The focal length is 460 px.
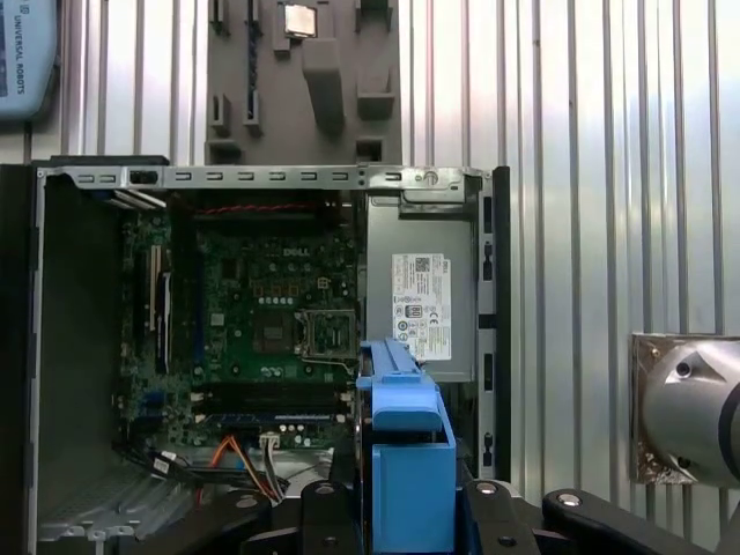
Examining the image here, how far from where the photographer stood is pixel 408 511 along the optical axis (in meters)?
0.114

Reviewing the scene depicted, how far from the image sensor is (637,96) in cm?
51.1

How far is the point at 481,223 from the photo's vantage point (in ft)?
1.079

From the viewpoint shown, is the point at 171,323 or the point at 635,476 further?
the point at 635,476

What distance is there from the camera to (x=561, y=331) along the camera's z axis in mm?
500

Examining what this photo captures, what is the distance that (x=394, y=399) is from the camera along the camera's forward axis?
0.127 m

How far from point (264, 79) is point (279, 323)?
10.38 inches

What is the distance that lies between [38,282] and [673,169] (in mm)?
619

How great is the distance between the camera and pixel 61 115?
1.636 feet

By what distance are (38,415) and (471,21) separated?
1.822 ft

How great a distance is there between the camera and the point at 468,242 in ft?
1.106

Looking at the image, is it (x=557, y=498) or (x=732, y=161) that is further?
(x=732, y=161)

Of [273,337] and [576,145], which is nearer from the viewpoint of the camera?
[273,337]

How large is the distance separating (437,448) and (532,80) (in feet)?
1.654

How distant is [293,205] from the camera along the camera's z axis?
336 millimetres

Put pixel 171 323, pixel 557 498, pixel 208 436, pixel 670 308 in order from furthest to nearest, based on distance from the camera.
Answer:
pixel 670 308 → pixel 208 436 → pixel 171 323 → pixel 557 498

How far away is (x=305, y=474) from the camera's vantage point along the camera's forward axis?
45.9 centimetres

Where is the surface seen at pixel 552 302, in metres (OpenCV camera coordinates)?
(0.202, 0.022, 0.501)

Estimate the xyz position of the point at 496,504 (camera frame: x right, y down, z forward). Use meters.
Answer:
(0.030, 0.051, 0.105)

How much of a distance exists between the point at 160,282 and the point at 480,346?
280 millimetres

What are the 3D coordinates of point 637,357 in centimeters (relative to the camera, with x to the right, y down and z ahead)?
(29.0, 8.1, 48.8)

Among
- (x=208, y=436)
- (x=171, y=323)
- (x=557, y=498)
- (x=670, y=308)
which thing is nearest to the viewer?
(x=557, y=498)

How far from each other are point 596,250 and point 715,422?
0.197 m
